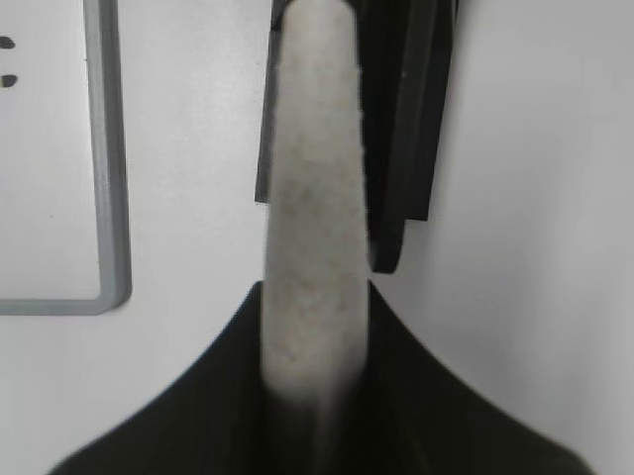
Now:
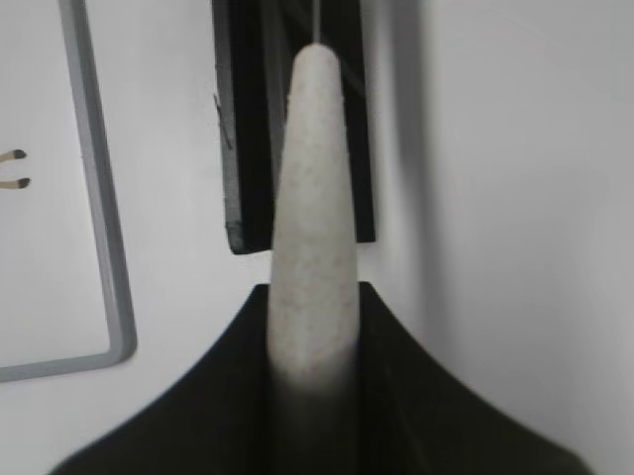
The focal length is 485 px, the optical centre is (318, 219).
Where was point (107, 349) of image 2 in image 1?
[97, 295]
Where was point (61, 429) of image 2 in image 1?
[36, 372]
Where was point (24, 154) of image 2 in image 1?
[11, 44]
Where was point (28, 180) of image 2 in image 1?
[14, 79]
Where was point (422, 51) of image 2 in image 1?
out of view
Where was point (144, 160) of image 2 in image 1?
[163, 78]
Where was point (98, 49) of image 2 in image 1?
out of view
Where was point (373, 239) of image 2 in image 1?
[424, 222]
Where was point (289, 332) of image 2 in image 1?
moved
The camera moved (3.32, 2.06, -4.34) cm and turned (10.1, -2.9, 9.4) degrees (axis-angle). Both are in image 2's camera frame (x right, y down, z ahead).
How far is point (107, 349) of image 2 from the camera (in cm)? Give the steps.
Match in image 1: (97, 295)
Lens distortion: small
With the camera's turn undone = (97, 295) rotated by (-10.1, 2.9, -9.4) degrees = (138, 418)
Parallax in y = 418 − 349 = 69 px
Pixels from centre = 418 − 219 = 199 px
Depth = (focal length × move down − pixels from centre × move ahead) / parallax = (485 × 2.06 − 199 × (-4.34)) / 69 = (999.1 − (-863.66)) / 69 = 1862.76 / 69 = 27.0 cm
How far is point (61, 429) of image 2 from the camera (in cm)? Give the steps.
Match in image 1: (36, 372)
Lens distortion: small
With the camera's turn undone = (36, 372) rotated by (-10.1, 2.9, -9.4) degrees = (83, 513)
Parallax in y = 513 − 429 = 84 px
Pixels from centre = 513 − 219 = 294 px
Depth = (focal length × move down − pixels from centre × move ahead) / parallax = (485 × 2.06 − 294 × (-4.34)) / 84 = (999.1 − (-1275.96)) / 84 = 2275.06 / 84 = 27.1 cm
